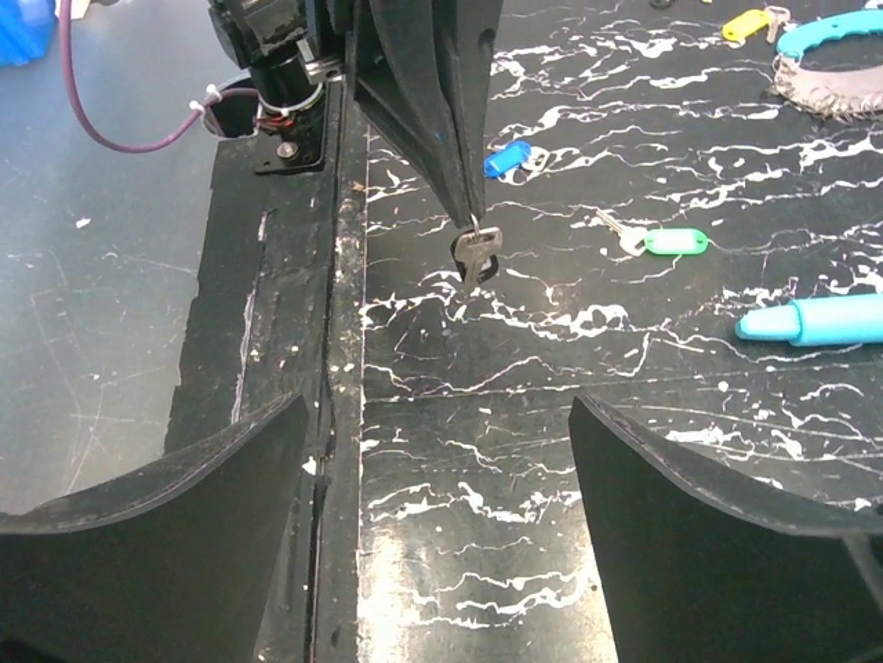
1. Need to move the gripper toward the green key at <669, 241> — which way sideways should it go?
Right.
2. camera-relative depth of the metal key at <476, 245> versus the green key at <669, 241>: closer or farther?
Closer.
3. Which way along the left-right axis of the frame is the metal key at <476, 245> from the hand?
Right.
